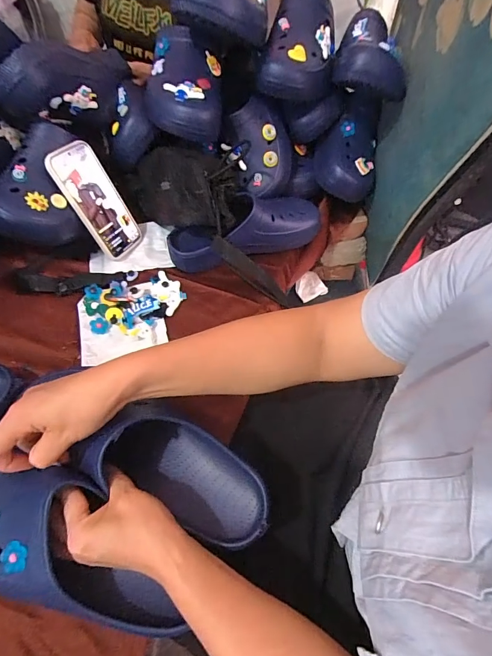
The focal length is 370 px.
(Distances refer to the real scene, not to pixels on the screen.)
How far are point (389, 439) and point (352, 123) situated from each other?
567 mm

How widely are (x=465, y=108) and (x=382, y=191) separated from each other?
22.3 cm

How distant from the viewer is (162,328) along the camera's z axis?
0.546m

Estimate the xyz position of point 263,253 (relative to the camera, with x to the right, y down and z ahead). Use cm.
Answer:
(3.1, -12.7, 63.5)

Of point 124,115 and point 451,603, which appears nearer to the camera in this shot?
point 451,603

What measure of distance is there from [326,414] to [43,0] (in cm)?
215.2

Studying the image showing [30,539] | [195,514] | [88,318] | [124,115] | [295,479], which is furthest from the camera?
[124,115]

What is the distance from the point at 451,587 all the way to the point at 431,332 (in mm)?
166

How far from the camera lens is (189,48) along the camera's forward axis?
0.581 metres

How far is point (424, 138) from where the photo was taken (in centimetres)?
55.4

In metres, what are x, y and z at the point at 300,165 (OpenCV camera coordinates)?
(0.106, -0.309, 0.714)

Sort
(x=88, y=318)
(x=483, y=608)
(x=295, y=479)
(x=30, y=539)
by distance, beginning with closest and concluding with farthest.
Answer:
(x=483, y=608) < (x=30, y=539) < (x=295, y=479) < (x=88, y=318)

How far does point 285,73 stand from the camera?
0.577m

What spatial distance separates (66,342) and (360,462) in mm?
440

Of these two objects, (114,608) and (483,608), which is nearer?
(483,608)

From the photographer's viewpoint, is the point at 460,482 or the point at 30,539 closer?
the point at 460,482

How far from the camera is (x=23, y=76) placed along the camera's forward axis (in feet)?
1.618

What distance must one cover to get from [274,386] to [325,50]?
0.549 metres

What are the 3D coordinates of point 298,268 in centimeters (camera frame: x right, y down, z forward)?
(9.8, -11.0, 68.7)

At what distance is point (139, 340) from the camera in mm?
533

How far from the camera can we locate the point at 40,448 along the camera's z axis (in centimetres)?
32.0

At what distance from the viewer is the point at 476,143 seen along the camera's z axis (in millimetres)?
473

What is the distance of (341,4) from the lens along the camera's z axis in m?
1.332
